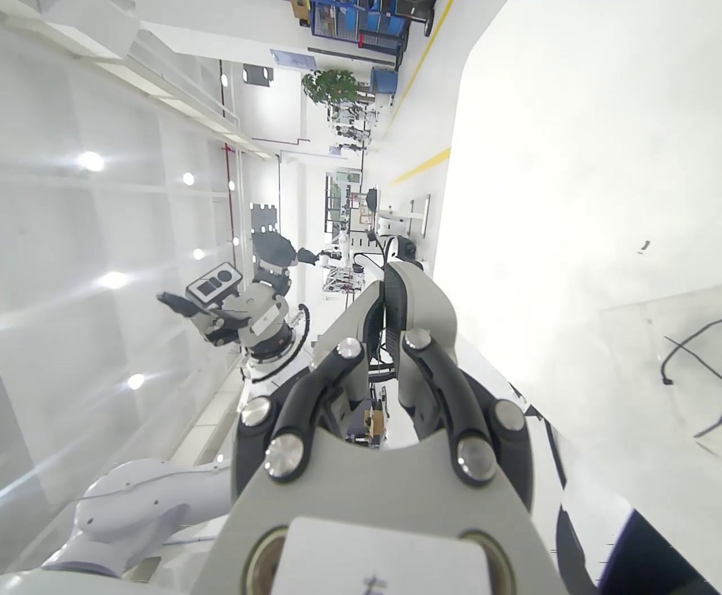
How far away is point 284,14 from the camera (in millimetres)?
3598

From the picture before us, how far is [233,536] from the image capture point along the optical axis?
4.7 cm

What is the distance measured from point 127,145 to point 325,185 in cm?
373.0

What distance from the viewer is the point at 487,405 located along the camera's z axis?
2.87 inches

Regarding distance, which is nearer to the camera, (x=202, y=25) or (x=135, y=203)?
(x=202, y=25)

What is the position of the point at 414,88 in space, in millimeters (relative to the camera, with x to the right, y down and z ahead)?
(433, -2566, 3391)

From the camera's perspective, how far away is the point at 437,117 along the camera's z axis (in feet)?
8.44

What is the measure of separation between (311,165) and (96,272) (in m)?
4.71

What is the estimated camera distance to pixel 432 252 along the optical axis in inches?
101.09

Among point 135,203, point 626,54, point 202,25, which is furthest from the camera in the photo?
point 135,203

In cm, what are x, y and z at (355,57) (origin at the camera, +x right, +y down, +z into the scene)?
(-42.9, -340.9, 388.0)

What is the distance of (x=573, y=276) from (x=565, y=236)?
0.152 ft

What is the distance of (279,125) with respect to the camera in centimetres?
621.9

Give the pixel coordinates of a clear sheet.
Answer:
(626,321)

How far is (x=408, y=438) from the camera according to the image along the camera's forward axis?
3.06 metres

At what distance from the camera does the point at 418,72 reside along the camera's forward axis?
10.616 feet

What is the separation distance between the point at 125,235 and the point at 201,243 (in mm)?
1586

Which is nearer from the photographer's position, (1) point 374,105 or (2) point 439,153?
(2) point 439,153
